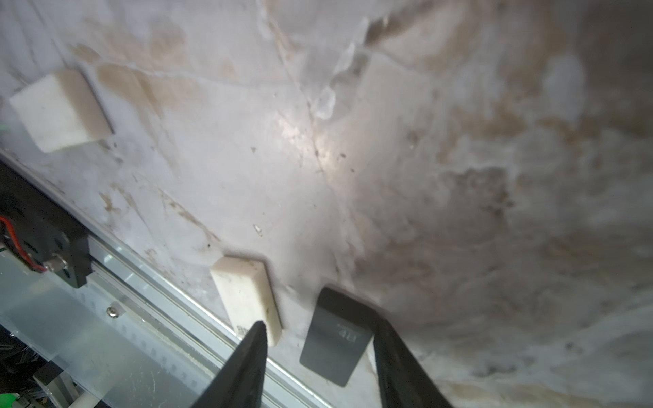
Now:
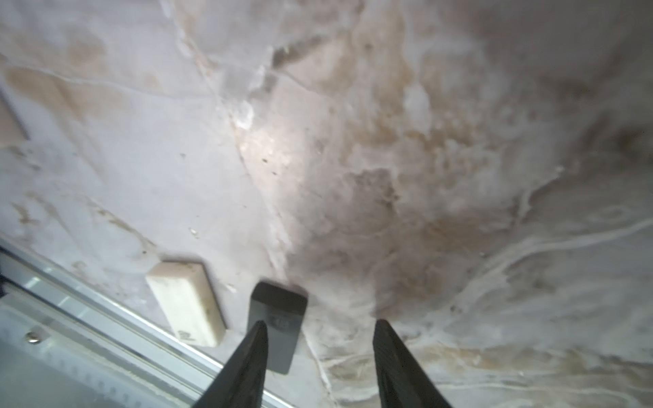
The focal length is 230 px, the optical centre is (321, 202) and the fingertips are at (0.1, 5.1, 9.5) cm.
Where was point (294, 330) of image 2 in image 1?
[360, 344]
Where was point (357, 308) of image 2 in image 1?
[434, 328]
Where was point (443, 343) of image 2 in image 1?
[546, 384]
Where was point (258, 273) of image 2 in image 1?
[322, 278]
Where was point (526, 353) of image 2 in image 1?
out of view
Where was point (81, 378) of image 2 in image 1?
[148, 352]
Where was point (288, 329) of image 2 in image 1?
[353, 341]
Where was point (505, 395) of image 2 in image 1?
out of view
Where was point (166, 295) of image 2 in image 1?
[229, 290]
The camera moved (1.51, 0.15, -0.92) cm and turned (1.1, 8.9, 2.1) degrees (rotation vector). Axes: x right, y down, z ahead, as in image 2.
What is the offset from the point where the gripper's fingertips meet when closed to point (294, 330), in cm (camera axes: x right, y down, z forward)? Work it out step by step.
Same point in image 1: (360, 344)
Lens distortion: small
Corrected for the turn = (360, 344) rotated by (-1.1, -8.9, -2.1) degrees = (329, 347)
Disparity in x = 329 - 294 = 35 px
Pixels from centre = 329 - 321 = 8 px
Depth = (focal length * move right - pixels from centre * move ahead) / disparity = (230 * 1.51 - 8 * (-0.92)) / 35 = (347.3 - (-7.36)) / 35 = 354.66 / 35 = 10.1 cm
Right of the camera: about -1.2 cm
Down from the camera: about 5.2 cm
Offset = (right, down, depth) - fingertips = (-1.2, 5.2, 10.1) - (0.1, 5.1, 9.5) = (-1.3, 0.1, 0.6) cm
Between the fingers? yes
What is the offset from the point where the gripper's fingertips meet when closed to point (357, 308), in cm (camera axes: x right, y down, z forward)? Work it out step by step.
Same point in image 1: (434, 328)
Lens distortion: small
Corrected for the turn = (434, 328) rotated by (-1.1, -8.9, -2.1) degrees = (398, 322)
Disparity in x = 398 - 357 = 41 px
Pixels from centre = 398 - 321 = 77 px
Depth = (focal length * move right - pixels from centre * move ahead) / disparity = (230 * 1.51 - 77 * (-0.92)) / 41 = (347.3 - (-70.84)) / 41 = 418.14 / 41 = 10.2 cm
Right of the camera: about 1.6 cm
Down from the camera: about 4.4 cm
Offset = (right, down, depth) - fingertips = (1.6, 4.4, 10.2) - (0.1, 5.1, 9.5) = (1.5, -0.7, 0.7) cm
Between the fingers? maybe
